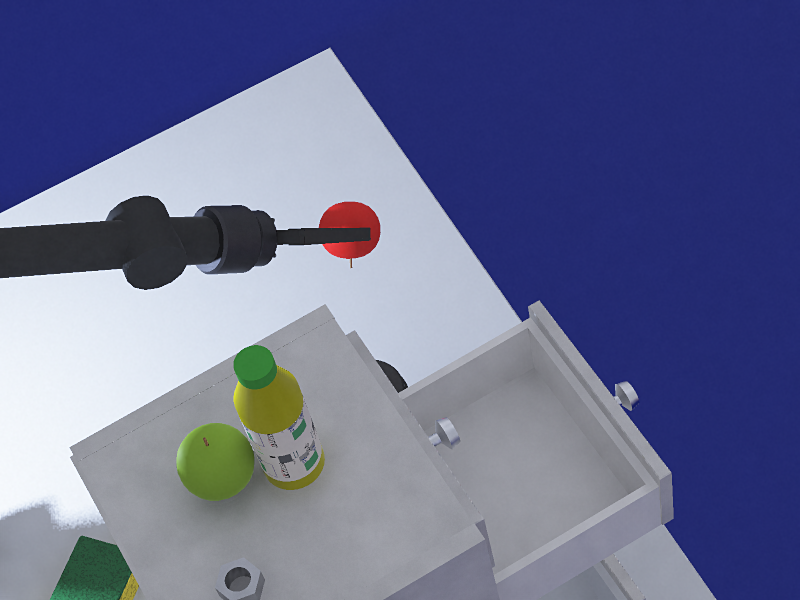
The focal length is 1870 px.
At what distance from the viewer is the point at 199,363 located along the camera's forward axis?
2233mm

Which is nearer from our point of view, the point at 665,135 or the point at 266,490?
the point at 266,490

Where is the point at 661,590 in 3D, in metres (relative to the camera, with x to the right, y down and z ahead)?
(0.278, 0.309, 1.995)

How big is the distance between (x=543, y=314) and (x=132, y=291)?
76.9cm

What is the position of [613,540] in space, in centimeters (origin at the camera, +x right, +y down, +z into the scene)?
(18.6, 20.9, 163.1)

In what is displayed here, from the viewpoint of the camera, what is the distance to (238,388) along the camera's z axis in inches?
54.67

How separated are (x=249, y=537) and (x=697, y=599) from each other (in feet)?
2.258

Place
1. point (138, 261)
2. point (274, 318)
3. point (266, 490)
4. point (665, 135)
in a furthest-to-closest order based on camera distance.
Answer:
1. point (665, 135)
2. point (274, 318)
3. point (138, 261)
4. point (266, 490)

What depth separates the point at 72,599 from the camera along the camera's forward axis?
2.043 m

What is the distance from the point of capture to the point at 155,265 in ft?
5.910

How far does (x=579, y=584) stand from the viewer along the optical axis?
1873mm

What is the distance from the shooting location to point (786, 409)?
3.148m

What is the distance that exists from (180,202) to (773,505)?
47.80 inches

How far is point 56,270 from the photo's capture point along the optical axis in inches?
69.96

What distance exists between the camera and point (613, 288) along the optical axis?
10.912ft

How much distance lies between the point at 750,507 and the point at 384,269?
1.059 m

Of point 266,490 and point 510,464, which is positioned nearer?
point 266,490
